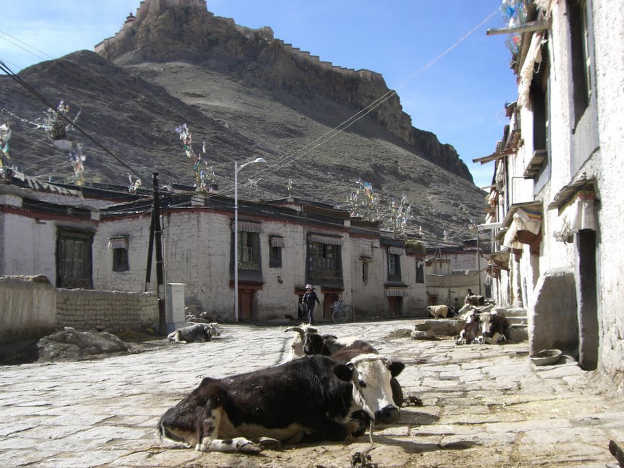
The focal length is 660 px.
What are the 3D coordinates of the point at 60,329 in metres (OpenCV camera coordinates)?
(-6.41, 2.44, 16.60)

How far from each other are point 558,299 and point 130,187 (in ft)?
131

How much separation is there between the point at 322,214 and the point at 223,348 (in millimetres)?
23764

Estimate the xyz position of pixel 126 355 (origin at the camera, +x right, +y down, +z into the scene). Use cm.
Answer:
(-443, 290, 1559)

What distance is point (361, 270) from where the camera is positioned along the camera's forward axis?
40727 mm

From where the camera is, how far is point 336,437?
5407 millimetres

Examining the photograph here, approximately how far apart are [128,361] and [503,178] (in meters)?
17.7

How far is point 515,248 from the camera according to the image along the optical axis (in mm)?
18128

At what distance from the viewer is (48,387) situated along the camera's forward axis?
9508mm

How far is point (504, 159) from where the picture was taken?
24939 mm

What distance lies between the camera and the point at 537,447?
4659mm

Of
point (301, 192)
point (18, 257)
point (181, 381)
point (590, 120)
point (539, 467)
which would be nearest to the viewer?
point (539, 467)

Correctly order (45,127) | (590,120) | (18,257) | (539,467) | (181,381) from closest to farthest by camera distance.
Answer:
(539,467) < (590,120) < (181,381) < (18,257) < (45,127)

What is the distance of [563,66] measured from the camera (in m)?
9.81

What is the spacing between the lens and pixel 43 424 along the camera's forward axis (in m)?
6.50

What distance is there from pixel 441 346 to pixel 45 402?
8.53 meters

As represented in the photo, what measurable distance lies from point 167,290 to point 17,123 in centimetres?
5454

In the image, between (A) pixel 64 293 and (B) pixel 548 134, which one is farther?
(A) pixel 64 293

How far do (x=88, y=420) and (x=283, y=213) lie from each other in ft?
94.7

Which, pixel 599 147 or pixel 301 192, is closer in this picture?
pixel 599 147

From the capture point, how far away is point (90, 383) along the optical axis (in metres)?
9.91

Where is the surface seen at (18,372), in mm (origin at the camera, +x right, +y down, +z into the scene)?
(-5337, 2525, 11808)

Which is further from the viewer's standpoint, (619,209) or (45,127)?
(45,127)
